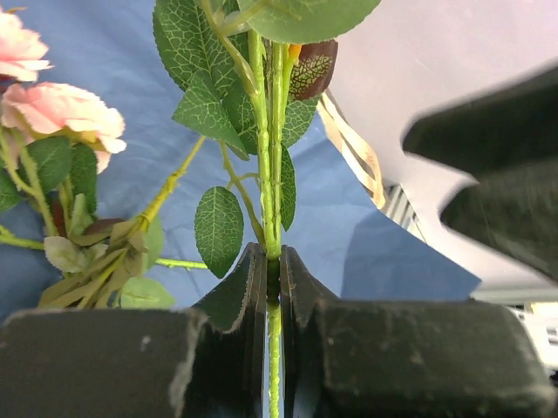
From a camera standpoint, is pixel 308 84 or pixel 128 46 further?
pixel 128 46

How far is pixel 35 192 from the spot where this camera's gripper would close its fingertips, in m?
0.168

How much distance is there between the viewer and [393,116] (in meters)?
0.590

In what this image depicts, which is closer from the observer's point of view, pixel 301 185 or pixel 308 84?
pixel 308 84

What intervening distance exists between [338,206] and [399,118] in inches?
9.44

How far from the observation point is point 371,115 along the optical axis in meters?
0.608

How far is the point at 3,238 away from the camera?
21.1 cm

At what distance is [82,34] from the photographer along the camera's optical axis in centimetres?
28.2

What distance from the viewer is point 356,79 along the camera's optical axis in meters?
0.581

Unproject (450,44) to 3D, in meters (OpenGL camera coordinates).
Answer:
(0.246, 0.240, -0.490)

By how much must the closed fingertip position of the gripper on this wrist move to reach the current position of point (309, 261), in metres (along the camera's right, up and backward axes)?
(0.040, -0.044, -0.272)

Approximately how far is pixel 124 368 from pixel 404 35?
0.588 m

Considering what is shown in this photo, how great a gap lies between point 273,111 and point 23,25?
25.9 centimetres

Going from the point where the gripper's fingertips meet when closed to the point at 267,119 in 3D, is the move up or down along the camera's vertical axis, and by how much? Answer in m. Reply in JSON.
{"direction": "up", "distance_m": 0.048}

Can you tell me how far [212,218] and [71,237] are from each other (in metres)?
0.137

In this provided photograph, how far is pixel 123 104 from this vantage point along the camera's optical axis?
0.295 metres

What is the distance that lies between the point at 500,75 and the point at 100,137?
525 millimetres

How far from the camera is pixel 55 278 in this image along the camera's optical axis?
231 mm

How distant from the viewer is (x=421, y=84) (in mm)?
540

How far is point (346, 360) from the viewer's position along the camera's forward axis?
0.031 m

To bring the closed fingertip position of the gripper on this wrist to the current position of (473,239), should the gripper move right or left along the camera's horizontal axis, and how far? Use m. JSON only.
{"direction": "right", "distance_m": 0.056}

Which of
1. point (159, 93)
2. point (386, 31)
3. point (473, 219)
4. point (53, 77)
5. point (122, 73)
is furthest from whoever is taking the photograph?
point (386, 31)

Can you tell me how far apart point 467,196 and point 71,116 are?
22.7 cm

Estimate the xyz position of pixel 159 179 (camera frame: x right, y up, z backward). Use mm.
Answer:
(-107, 28, -305)

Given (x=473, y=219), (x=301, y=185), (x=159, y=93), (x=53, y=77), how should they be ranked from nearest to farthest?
(x=473, y=219), (x=53, y=77), (x=159, y=93), (x=301, y=185)

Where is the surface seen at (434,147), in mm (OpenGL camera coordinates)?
(59, 24, -131)

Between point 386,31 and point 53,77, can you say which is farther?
point 386,31
